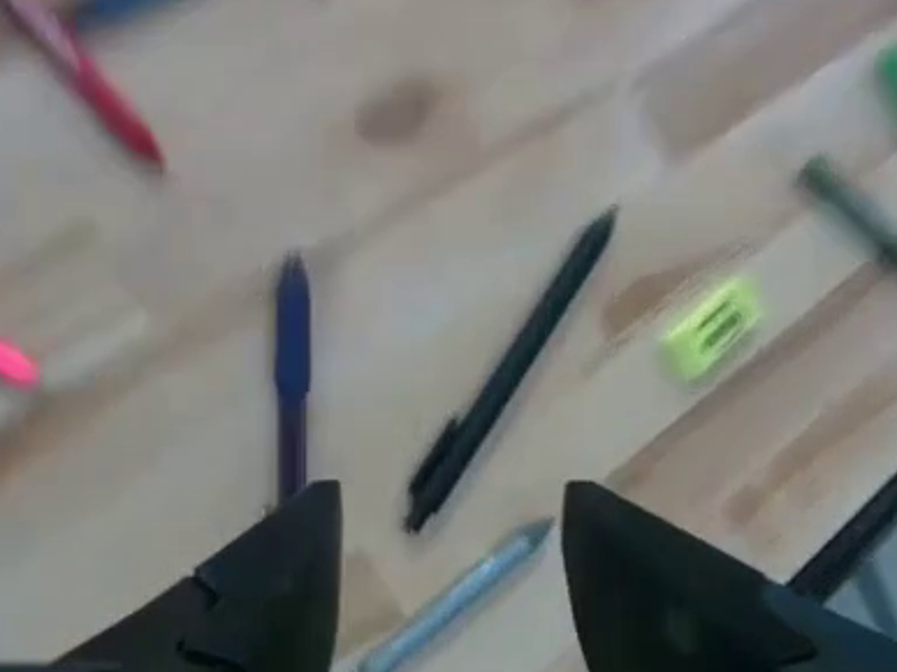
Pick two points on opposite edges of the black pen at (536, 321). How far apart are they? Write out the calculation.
Physical size: about 14.7 cm
Opposite edges: (404, 527), (608, 209)
Size in pixels = sqrt((608 - 404)^2 + (527 - 209)^2) = 378 px
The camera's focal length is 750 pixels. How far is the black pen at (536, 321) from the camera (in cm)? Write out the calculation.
Depth = focal length * physical size / size in pixels = 750 * 14.7 / 378 = 29.2 cm
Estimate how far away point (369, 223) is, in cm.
25.8
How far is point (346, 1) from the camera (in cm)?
25.6
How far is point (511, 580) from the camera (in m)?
0.278
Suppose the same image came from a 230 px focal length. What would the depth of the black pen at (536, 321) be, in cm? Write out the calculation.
Depth = focal length * physical size / size in pixels = 230 * 14.7 / 378 = 8.9 cm
